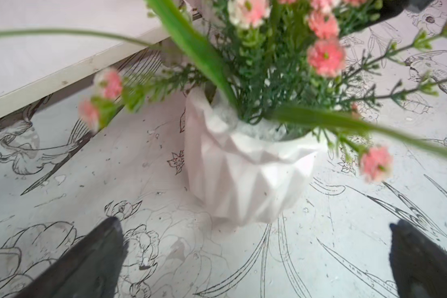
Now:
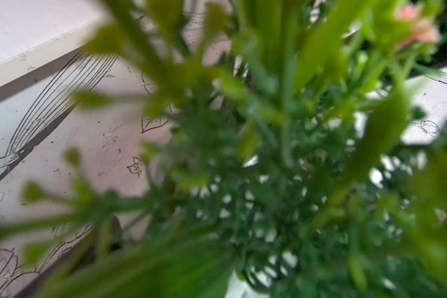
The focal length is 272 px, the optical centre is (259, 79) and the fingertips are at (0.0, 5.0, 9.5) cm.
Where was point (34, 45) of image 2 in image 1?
[100, 50]
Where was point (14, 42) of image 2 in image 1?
[84, 48]
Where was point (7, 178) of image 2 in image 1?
[69, 162]
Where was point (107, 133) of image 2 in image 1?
[151, 131]
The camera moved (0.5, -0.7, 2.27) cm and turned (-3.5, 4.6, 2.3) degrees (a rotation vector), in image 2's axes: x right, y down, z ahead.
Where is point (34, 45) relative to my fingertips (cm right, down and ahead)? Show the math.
Same point in image 1: (100, 50)
Lens distortion: small
Without the rotation = (100, 50) rotated by (3.5, -4.6, -2.3) degrees = (66, 38)
Shift in x = 66 - 34 = 32 px
Pixels from centre = 66 - 259 = -193 px
Depth = (focal length × move right - pixels from centre × move ahead) / shift = (272 × 0.5 - (-193) × 2.27) / 32 = (136 - (-438.11)) / 32 = 574.11 / 32 = 17.9 cm
Right of the camera = (x - centre x) × depth / focal length = (34 - 259) × 17.9 / 272 = -14.8 cm
Down from the camera = (y - centre y) × depth / focal length = (45 - 79) × 17.9 / 272 = -2.2 cm
From the fingertips = (right, down, depth) - fingertips = (-14.8, -2.2, 17.9) - (0.0, 5.0, 9.5) = (-14.8, -7.2, 8.4) cm
Would the fingertips close on that exact spot? no
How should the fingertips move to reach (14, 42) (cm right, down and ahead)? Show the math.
Same point in image 1: (84, 48)
Lens distortion: small
Without the rotation = (84, 48) rotated by (3.5, -4.6, -2.3) degrees = (48, 37)
Shift in x = 48 - 14 = 34 px
Pixels from centre = 48 - 259 = -211 px
Depth = (focal length × move right - pixels from centre × move ahead) / shift = (272 × 0.5 - (-211) × 2.27) / 34 = (136 - (-478.97)) / 34 = 614.97 / 34 = 18.1 cm
Right of the camera ≈ -16.3 cm
Down from the camera ≈ -2.3 cm
From the fingertips = (right, down, depth) - fingertips = (-16.3, -2.3, 18.1) - (0.0, 5.0, 9.5) = (-16.3, -7.3, 8.6) cm
Would the fingertips close on that exact spot? no
